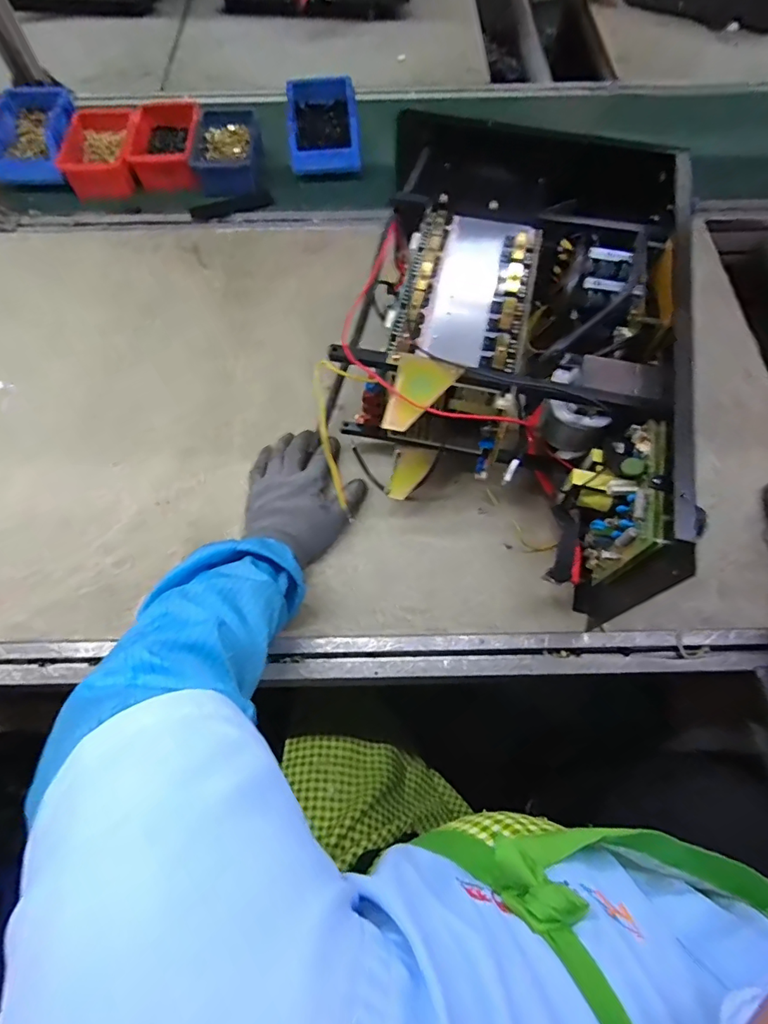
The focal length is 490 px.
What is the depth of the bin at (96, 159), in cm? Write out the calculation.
Edges: (96, 107), (96, 200)
True span ≈ 14.7 cm
Span in pixels = 200 - 107 = 93 px
Distance from the camera = focal length × true span / span in pixels = 490 × 14.7 / 93 = 77.5 cm
